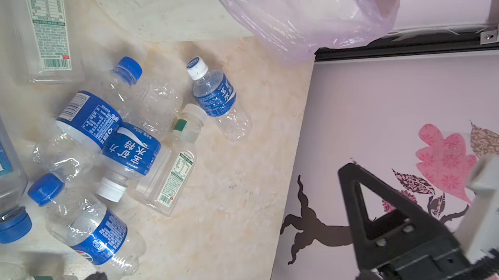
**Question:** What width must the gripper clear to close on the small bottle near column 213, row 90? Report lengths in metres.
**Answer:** 0.061 metres

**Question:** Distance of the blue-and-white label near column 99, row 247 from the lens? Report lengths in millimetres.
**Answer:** 308 millimetres

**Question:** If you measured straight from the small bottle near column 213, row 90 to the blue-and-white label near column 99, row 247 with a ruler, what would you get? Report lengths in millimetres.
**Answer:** 258 millimetres

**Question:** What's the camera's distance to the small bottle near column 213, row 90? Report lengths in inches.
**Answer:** 16.5 inches

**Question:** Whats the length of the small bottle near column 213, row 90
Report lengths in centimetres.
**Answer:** 17.0 centimetres

